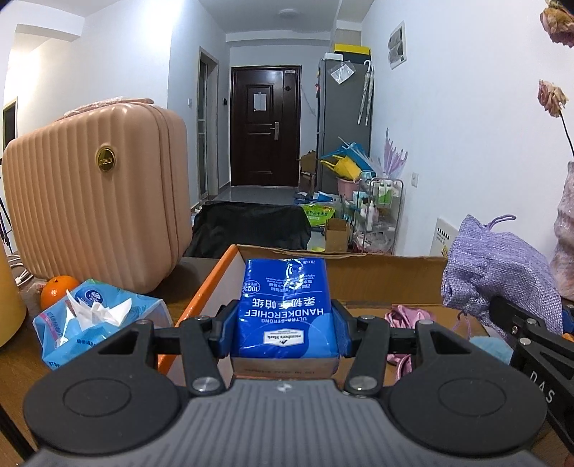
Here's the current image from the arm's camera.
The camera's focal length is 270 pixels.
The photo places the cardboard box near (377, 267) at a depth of 29.1 cm.
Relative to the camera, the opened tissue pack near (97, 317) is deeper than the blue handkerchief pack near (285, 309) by 4.0 cm.
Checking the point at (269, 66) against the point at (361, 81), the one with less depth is the point at (361, 81).
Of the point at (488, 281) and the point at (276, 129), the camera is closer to the point at (488, 281).
